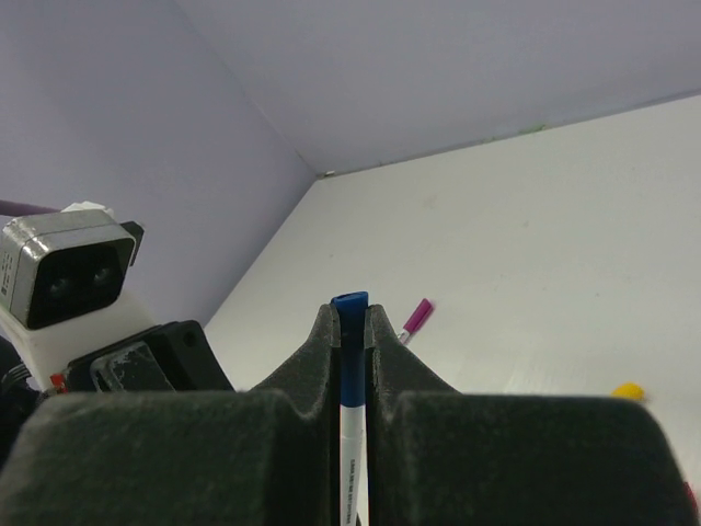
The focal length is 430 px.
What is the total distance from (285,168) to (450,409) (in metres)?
0.926

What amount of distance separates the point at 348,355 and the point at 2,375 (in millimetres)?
186

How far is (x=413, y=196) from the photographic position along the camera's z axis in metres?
0.649

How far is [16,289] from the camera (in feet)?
0.528

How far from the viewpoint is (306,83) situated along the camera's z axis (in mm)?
763

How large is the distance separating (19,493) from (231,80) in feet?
3.001

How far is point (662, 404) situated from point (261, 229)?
0.746m

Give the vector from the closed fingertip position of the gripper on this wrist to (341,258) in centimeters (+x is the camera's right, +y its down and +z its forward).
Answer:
(-2.4, -3.2, 50.2)

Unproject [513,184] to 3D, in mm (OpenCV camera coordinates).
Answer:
(191, -104, 528)

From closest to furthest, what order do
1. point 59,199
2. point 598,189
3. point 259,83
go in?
point 598,189, point 59,199, point 259,83

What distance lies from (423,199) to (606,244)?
283 millimetres

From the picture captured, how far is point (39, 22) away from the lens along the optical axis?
634mm

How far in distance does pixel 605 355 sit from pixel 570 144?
29.9 centimetres

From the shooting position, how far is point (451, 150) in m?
0.715

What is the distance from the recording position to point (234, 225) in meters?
0.847

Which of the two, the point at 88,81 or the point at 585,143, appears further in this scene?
the point at 88,81

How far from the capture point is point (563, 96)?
0.553 meters

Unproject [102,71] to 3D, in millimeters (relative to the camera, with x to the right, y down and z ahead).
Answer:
(-414, -319, 688)

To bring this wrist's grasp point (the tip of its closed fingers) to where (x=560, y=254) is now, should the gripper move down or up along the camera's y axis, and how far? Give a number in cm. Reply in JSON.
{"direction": "up", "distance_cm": 2.9}

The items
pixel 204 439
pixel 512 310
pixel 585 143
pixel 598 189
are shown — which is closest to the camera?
pixel 204 439

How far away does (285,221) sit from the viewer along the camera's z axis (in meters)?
0.885

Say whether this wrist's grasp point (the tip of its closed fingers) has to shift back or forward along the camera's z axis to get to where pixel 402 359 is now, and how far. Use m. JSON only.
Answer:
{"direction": "back", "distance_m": 0.055}

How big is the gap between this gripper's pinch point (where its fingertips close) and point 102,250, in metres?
0.109

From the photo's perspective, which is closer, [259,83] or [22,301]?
[22,301]

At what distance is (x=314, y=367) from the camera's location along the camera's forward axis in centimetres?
9.0

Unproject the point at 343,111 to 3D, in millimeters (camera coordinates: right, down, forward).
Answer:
(-26, -283, 771)
